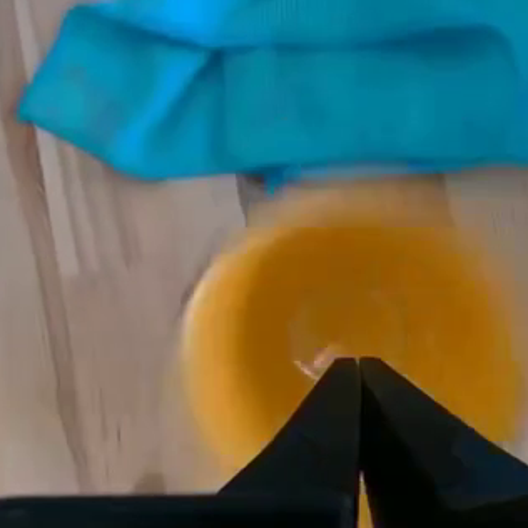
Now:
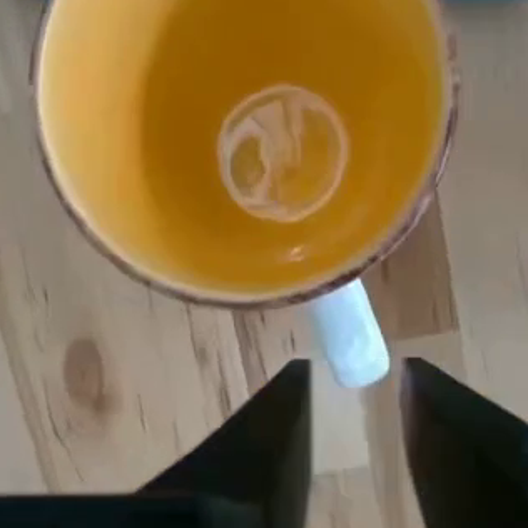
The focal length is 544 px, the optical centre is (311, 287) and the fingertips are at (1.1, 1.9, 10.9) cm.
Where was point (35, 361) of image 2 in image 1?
[105, 489]
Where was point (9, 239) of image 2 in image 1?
[88, 382]
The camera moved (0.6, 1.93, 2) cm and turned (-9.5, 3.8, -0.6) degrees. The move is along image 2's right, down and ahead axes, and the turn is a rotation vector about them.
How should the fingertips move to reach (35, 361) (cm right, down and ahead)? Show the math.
In image 1: (105, 489)
Lens distortion: small
With the camera's turn undone = (105, 489) rotated by (9.5, -3.8, 0.6) degrees = (72, 393)
Parallax in x = 72 - 35 = 37 px
Pixels from centre = 72 - 311 = -239 px
Depth = (focal length × move right - pixels from centre × move ahead) / parallax = (544 × 0.6 - (-239) × 2) / 37 = (326.4 - (-478)) / 37 = 804.4 / 37 = 21.7 cm
Right of the camera = (x - centre x) × depth / focal length = (35 - 311) × 21.7 / 544 = -11.0 cm
Down from the camera = (y - centre y) × depth / focal length = (361 - 287) × 21.7 / 544 = 3.0 cm
From the fingertips = (right, down, depth) - fingertips = (-11.0, 3.0, 21.7) - (1.1, 1.9, 10.9) = (-12.1, 1.1, 10.8) cm
Between the fingers? no
